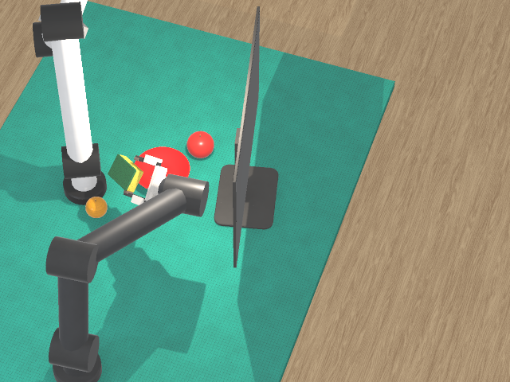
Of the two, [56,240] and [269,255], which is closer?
[56,240]

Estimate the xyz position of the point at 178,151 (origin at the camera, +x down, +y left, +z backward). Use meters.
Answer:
(-0.116, 0.226, -4.206)

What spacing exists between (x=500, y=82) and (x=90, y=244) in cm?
235.6

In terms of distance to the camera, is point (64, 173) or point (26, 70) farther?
point (26, 70)

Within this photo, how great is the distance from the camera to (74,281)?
11.527 ft

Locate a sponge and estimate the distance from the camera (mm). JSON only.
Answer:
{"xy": [125, 173], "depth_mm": 3960}

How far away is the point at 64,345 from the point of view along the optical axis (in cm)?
366.0

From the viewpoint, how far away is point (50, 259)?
11.403 ft

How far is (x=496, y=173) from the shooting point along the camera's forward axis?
510.8 centimetres

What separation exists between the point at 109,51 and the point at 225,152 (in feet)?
1.799

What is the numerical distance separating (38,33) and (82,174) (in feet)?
1.466

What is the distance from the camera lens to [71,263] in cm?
346.9

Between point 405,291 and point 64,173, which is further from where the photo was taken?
point 405,291

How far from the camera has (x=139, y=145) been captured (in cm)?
426.3

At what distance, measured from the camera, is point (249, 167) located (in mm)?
4069

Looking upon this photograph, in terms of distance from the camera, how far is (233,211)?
368.2cm

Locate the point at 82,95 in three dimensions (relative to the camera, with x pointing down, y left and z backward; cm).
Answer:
(-25.8, 46.4, -384.4)

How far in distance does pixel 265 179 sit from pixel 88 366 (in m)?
0.834
